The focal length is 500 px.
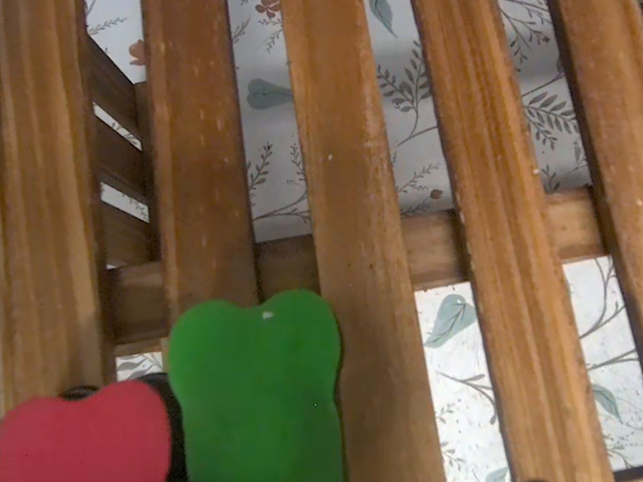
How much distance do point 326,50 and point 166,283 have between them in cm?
7.4

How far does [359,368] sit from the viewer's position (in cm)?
12.8

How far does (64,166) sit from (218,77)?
0.05m

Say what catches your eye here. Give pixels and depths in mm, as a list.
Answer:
- green eraser [265,475]: 105 mm
- red eraser [83,475]: 108 mm

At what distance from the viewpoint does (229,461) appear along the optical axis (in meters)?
0.11

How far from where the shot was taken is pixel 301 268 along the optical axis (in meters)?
0.14

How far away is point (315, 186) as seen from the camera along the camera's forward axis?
13.6 cm

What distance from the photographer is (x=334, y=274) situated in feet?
0.43

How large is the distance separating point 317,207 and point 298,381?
0.04 metres

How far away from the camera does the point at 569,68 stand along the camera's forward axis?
13.9cm

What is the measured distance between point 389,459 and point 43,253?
0.10 m

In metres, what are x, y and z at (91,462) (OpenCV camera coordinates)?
(-0.047, 0.042, 0.109)

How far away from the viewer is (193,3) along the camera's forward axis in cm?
14.5

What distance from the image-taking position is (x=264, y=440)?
0.11 meters

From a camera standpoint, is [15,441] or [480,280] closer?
[15,441]

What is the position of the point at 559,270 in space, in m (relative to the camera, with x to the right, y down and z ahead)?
(0.063, 0.007, 0.130)

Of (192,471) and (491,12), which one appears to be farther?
(491,12)

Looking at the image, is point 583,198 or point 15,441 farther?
point 583,198
